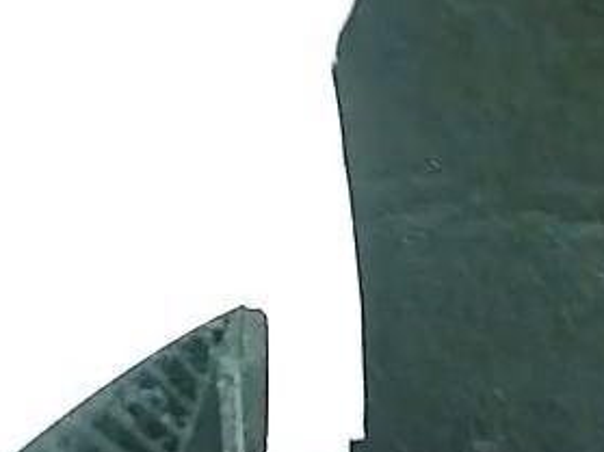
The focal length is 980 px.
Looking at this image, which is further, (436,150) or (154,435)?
(436,150)

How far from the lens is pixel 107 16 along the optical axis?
0.180 m

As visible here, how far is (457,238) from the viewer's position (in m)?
0.209

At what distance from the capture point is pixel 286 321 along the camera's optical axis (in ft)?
0.695

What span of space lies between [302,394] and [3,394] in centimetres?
6.6

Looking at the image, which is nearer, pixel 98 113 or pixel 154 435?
pixel 154 435

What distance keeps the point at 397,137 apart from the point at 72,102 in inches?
2.67

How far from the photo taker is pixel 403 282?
21.2 cm

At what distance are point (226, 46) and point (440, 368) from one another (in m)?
0.084

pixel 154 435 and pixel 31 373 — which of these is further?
pixel 31 373

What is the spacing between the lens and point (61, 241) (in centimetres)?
18.1

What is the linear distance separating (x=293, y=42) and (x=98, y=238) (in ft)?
0.183

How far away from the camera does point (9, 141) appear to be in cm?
17.9

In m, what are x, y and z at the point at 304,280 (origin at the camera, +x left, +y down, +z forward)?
(0.000, 0.012, 0.210)

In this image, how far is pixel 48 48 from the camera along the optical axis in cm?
17.8

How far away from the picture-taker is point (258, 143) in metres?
0.189

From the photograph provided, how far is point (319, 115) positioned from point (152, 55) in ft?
0.131

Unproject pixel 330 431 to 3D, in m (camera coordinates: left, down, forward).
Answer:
(-0.006, 0.045, 0.218)

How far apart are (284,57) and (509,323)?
74 mm

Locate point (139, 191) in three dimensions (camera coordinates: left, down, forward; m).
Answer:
(0.030, -0.006, 0.183)

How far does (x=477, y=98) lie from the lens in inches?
8.00
